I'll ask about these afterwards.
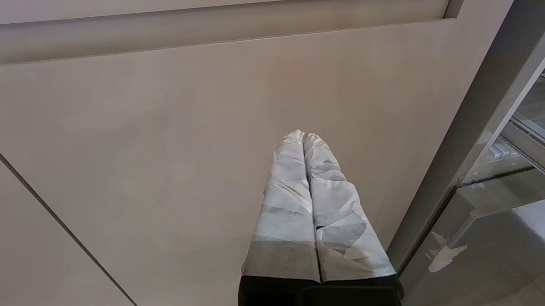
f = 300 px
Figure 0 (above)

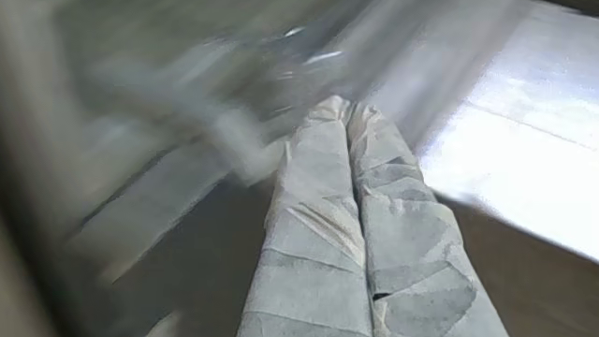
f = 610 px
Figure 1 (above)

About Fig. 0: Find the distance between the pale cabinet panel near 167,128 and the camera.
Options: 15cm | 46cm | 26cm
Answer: 26cm
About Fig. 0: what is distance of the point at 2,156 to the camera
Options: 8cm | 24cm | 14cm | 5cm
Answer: 24cm
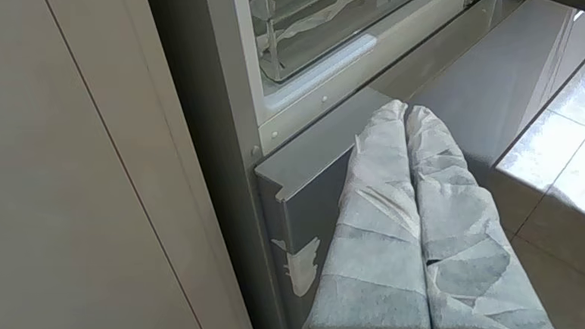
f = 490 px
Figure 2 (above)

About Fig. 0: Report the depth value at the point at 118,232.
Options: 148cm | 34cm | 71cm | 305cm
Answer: 34cm
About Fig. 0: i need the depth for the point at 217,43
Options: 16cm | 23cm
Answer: 23cm
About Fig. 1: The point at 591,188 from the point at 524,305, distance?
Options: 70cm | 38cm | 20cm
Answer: 38cm
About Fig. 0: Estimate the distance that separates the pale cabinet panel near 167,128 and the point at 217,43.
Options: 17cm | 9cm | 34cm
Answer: 9cm
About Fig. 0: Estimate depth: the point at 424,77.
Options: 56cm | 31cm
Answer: 31cm
